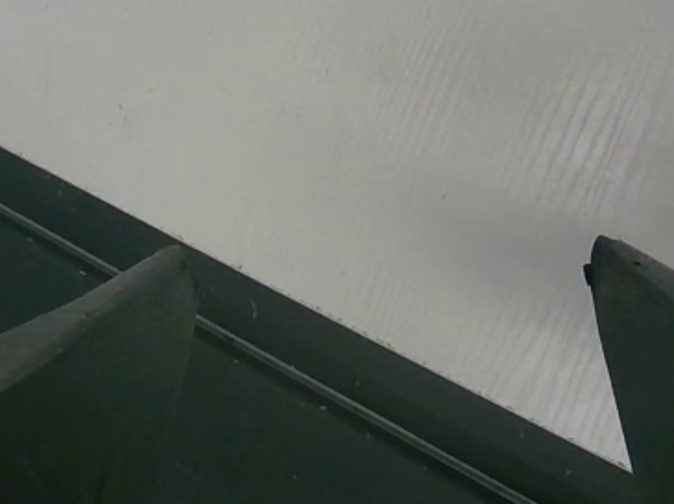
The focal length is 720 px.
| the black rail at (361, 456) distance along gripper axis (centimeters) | 2.1 |
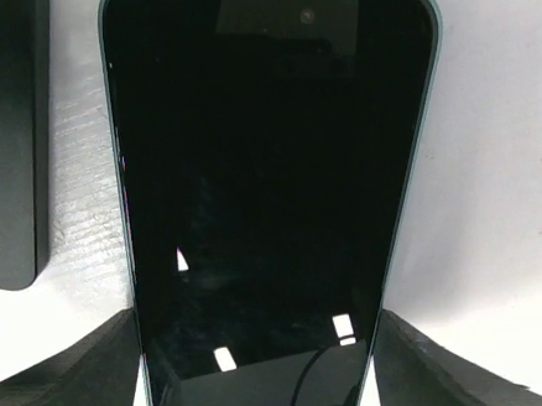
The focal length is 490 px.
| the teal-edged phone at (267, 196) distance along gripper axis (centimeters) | 0.6 |
